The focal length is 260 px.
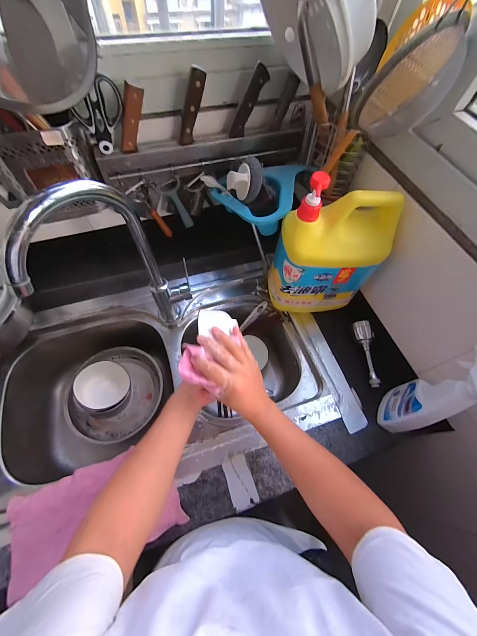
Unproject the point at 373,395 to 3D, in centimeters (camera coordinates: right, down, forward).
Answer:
(30.5, 17.5, 58.2)

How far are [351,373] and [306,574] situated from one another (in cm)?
41.1

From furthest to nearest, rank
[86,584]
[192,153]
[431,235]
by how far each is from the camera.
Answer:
[192,153] → [431,235] → [86,584]

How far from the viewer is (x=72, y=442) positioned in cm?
66.2

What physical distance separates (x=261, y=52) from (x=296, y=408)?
0.72 m

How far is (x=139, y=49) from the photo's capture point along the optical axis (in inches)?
17.63

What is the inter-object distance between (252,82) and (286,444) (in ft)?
2.15

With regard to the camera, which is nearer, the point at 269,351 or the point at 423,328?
the point at 423,328

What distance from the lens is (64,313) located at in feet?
2.12

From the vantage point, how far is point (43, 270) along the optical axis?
25.41 inches

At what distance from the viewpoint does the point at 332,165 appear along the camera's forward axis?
51.9 centimetres

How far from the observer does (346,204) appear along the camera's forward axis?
439 mm

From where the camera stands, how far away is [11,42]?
38.4 centimetres

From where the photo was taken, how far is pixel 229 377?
0.38m

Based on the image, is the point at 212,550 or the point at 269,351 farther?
the point at 269,351

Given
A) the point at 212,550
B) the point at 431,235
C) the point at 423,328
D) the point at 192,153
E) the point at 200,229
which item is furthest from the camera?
the point at 200,229

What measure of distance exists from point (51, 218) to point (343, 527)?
699 mm

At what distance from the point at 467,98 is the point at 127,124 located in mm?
551

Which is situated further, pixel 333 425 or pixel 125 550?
pixel 333 425

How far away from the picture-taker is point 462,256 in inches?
15.75

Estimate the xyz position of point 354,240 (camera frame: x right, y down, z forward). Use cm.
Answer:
(21.2, -14.1, 47.0)

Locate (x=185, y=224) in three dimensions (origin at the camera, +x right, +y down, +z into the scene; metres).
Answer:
(-0.144, -0.253, 0.696)

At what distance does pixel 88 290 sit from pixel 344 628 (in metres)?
0.74
